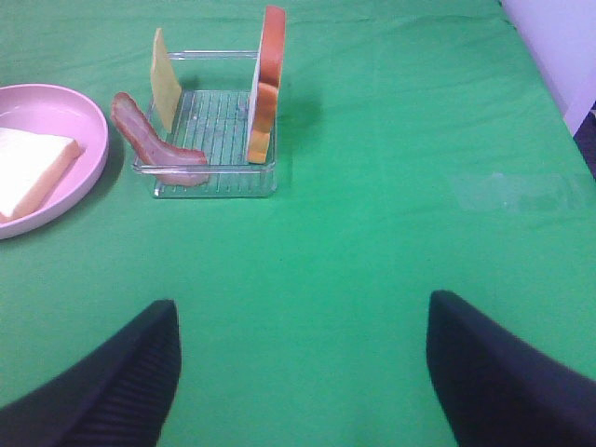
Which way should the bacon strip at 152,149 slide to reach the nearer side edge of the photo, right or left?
Left
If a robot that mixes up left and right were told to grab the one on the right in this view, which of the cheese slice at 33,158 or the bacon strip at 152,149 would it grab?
The cheese slice
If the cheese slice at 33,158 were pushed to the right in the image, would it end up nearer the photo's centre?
Yes
